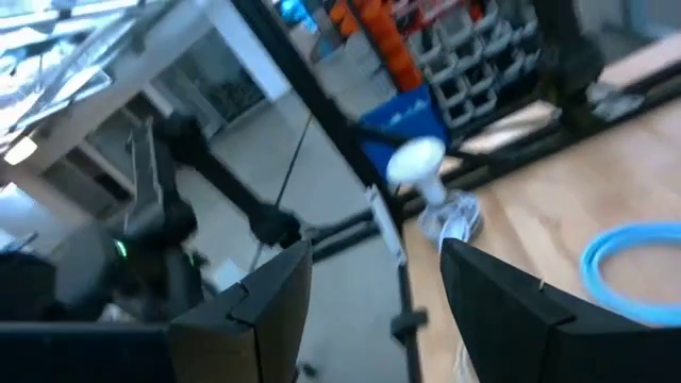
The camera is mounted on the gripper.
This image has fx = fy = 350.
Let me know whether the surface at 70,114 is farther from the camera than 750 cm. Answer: no
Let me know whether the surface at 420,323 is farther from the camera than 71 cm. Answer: no
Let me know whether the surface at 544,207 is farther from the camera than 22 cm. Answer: yes
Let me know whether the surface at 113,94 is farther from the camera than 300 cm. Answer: yes
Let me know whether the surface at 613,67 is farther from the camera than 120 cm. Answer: no
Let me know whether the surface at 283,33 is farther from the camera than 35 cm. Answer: yes
